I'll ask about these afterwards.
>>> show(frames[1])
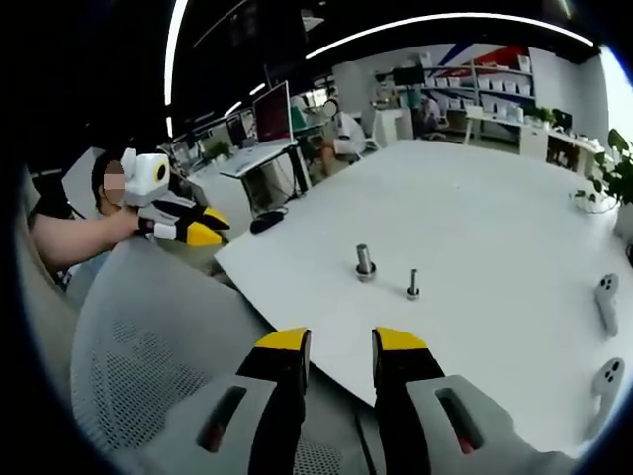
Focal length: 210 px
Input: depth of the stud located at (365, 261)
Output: The depth is 34.4 cm.
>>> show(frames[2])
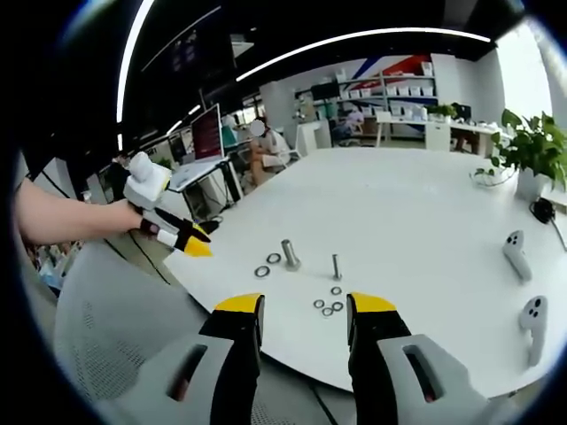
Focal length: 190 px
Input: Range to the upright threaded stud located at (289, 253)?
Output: About 36.0 cm from the camera.
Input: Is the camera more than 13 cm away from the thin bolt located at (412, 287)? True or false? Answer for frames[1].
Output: true
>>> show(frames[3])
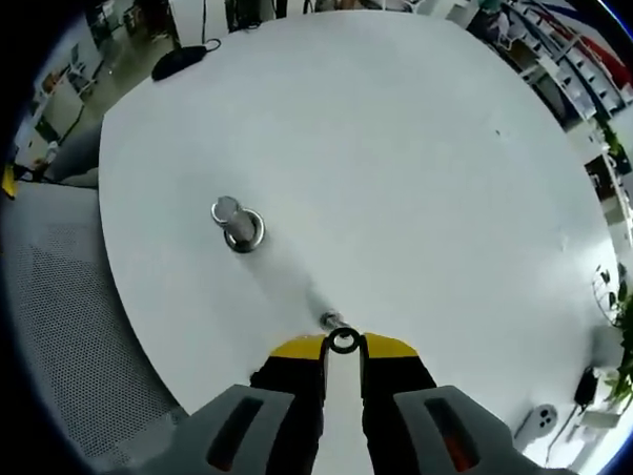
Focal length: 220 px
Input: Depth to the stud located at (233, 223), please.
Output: Somewhere near 13.8 cm.
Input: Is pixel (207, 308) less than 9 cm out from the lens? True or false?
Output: false
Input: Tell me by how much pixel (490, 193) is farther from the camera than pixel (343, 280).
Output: 3.6 cm behind.
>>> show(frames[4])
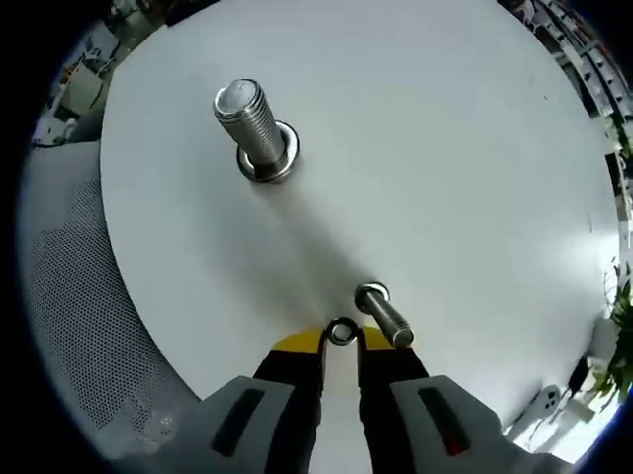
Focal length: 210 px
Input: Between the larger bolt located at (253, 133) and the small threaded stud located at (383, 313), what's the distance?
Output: ~9.5 cm
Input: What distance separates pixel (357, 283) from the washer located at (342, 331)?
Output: They're about 3.3 cm apart.
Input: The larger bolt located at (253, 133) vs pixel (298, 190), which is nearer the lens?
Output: The nearer one is the larger bolt located at (253, 133).
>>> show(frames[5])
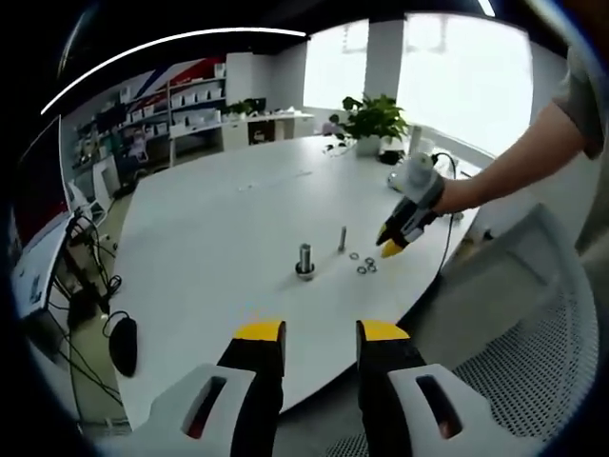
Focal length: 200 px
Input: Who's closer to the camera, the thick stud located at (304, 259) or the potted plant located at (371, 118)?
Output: The thick stud is closer to the camera.
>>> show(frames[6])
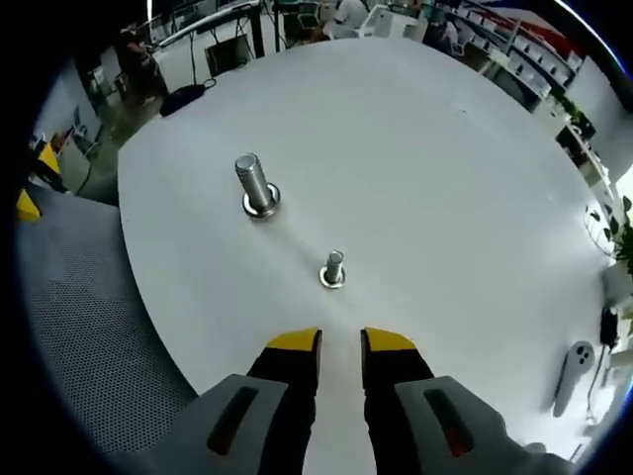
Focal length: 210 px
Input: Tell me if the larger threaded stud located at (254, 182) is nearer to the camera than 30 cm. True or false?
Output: true
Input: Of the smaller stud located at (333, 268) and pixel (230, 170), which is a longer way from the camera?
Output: Pixel (230, 170) sits farther back.
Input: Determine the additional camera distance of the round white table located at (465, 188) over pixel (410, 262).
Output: About 4.2 cm further away.
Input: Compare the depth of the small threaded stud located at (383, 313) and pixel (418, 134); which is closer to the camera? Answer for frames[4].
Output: The small threaded stud located at (383, 313), I think.
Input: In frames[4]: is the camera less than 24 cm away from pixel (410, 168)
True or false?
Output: true
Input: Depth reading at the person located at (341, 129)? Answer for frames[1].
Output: Around 228.0 cm.
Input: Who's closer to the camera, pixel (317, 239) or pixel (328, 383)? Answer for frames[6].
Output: Pixel (328, 383) is in front.
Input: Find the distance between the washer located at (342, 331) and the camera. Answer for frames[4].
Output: Roughly 12.3 cm.
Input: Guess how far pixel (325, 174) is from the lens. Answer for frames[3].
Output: 21.6 cm from the camera.
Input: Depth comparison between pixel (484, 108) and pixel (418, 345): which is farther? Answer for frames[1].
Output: My answer is pixel (484, 108).
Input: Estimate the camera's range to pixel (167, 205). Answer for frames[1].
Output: That's 24.0 cm.
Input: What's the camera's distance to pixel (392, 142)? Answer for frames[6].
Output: It's 24.8 cm away.
